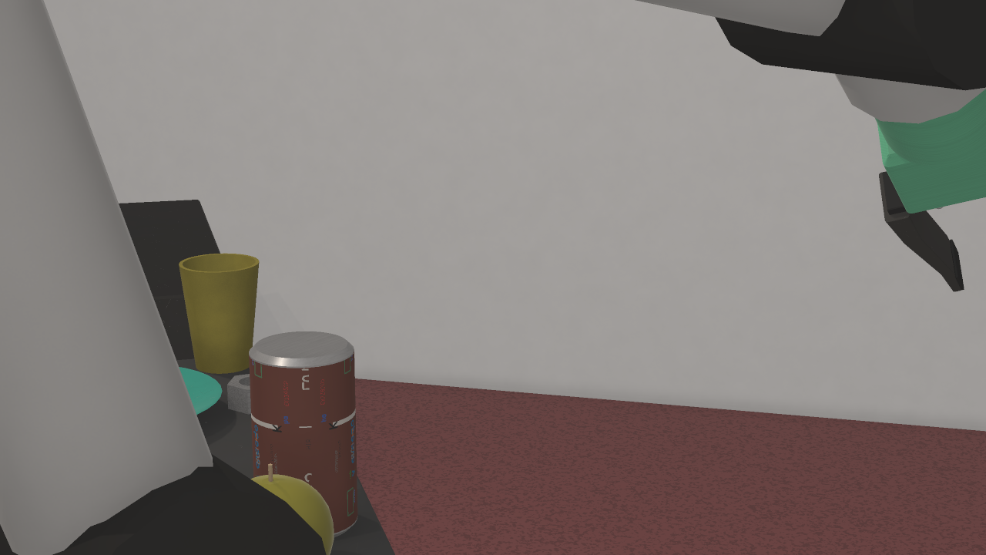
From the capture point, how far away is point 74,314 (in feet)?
1.56

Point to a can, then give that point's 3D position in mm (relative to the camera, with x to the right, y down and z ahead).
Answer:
(307, 415), at (-114, 85, 932)

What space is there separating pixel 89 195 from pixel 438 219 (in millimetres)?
3237

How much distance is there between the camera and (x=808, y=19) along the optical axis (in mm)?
584

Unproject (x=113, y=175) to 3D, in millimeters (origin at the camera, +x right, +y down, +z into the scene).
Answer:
(-977, -263, 3897)

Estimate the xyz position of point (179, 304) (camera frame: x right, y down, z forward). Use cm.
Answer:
(-50.0, 4.4, 241.9)

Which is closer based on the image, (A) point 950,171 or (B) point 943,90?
(B) point 943,90

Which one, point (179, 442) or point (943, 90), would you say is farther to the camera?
point (943, 90)

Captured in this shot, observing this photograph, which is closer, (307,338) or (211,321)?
(307,338)

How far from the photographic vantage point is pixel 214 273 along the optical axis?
1.25m

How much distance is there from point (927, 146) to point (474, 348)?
310.3 cm

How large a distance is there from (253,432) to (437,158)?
274.5 cm

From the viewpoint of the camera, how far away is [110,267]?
1.587 ft

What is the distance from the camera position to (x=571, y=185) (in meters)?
3.61

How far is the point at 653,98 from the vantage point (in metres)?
3.51

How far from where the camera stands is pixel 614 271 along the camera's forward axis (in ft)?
11.93

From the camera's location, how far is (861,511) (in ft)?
10.04

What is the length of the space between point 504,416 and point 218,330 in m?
2.36
